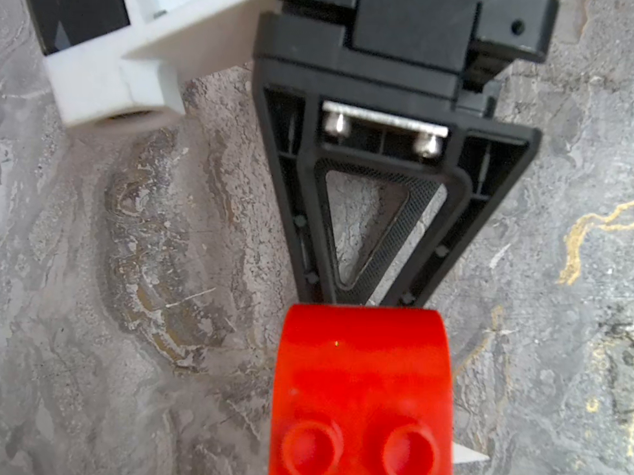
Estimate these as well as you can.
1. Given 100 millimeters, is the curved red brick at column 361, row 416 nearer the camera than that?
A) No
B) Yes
B) Yes
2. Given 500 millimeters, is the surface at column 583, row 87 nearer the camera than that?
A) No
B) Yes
B) Yes
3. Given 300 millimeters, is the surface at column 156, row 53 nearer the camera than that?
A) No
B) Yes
B) Yes
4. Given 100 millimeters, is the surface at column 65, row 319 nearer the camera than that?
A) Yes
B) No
B) No
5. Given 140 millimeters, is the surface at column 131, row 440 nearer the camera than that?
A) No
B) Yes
A) No
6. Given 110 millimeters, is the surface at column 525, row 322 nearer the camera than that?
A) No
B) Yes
A) No
